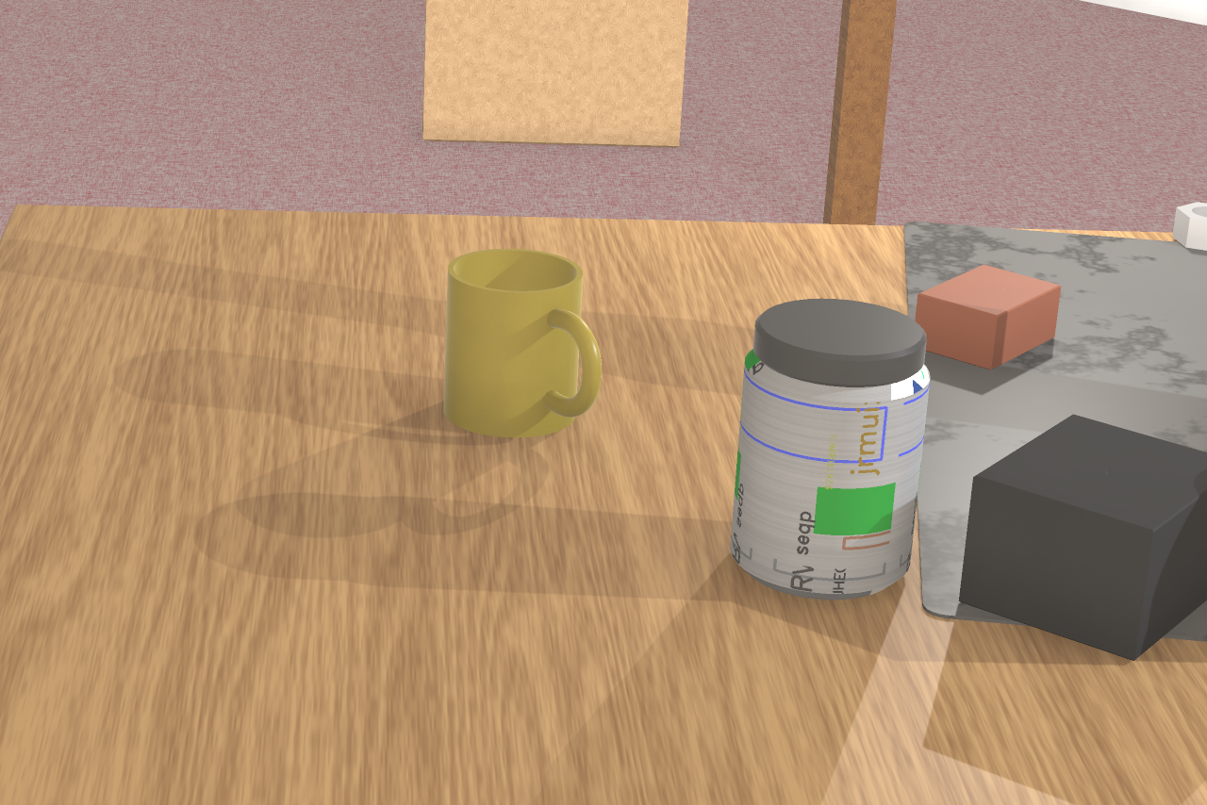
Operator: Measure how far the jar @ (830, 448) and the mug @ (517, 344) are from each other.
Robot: Around 23 cm.
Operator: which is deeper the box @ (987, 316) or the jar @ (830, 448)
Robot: The box is farther.
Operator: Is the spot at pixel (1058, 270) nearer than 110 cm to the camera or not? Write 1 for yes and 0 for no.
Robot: 0
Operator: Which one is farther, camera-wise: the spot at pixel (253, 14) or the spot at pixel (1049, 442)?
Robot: The spot at pixel (253, 14) is more distant.
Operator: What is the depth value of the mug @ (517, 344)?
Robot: It's about 127 cm away.
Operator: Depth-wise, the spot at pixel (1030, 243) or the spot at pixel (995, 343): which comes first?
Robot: The spot at pixel (995, 343) is nearer the lens.
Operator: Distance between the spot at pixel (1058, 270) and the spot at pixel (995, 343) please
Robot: The distance is about 20 cm.
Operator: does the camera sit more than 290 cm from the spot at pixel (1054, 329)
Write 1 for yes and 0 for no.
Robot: 0
